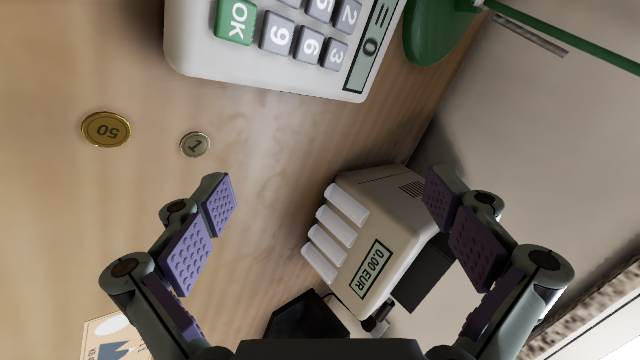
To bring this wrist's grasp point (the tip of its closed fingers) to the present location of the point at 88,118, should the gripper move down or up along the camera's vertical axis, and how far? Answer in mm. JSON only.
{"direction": "up", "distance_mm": 39}

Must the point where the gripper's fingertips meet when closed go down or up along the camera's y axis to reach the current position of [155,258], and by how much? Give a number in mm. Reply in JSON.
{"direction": "down", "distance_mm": 26}

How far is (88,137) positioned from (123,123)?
20 mm

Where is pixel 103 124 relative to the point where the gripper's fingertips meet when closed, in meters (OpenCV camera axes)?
(-0.137, -0.037, 0.013)

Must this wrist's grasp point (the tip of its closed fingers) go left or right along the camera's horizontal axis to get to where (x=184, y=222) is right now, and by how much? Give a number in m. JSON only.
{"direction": "left", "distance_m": 0.059}

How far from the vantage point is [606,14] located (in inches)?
13.49

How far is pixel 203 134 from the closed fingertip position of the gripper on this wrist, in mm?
121

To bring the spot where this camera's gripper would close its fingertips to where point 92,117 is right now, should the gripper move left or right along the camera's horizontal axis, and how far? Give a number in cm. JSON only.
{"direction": "left", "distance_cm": 13.8}

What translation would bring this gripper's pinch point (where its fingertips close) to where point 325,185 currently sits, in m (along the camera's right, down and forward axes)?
(0.004, 0.005, 0.236)

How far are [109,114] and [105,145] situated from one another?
0.84 inches

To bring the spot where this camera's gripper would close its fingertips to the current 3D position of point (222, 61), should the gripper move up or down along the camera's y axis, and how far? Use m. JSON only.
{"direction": "up", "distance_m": 0.073}

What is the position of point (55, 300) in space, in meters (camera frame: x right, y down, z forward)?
(-0.208, 0.095, 0.196)

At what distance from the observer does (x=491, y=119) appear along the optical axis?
1.466 ft

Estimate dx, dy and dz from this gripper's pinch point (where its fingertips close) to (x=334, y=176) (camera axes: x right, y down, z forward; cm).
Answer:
(1.8, -0.8, 23.7)

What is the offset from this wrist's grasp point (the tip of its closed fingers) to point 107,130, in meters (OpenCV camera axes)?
(-0.137, -0.034, 0.016)

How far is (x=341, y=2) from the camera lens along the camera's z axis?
174mm

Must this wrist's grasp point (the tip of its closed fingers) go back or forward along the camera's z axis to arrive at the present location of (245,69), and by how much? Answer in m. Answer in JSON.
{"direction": "forward", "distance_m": 0.019}

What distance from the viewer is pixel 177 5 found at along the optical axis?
123 mm

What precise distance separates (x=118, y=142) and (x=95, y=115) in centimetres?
2.1

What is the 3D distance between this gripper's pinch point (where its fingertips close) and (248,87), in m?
0.120
